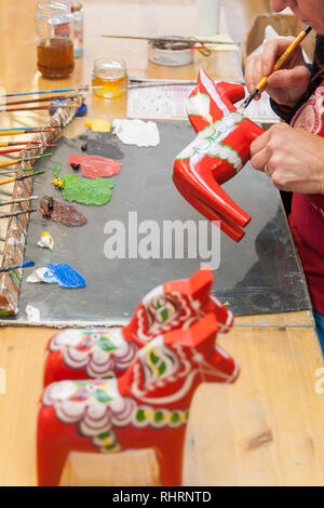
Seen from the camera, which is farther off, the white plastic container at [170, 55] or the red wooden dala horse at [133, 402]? Between the white plastic container at [170, 55] and the red wooden dala horse at [133, 402], the more distant from the lens is the white plastic container.
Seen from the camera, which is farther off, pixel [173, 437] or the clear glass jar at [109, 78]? Between pixel [173, 437] and the clear glass jar at [109, 78], the more distant from the lens is the clear glass jar at [109, 78].
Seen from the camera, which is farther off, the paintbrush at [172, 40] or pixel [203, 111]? Between the paintbrush at [172, 40] and pixel [203, 111], the more distant from the lens is the paintbrush at [172, 40].
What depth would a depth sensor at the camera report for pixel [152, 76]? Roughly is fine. Pixel [152, 76] appears at a camera distance of 1.3 meters.
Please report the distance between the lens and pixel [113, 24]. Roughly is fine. Relative to the camera, pixel [113, 24] sits at a depth of 1.5 meters.
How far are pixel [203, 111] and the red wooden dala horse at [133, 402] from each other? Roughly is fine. The distance separating pixel [203, 111] and the red wooden dala horse at [133, 402] is roughly 0.4 meters.
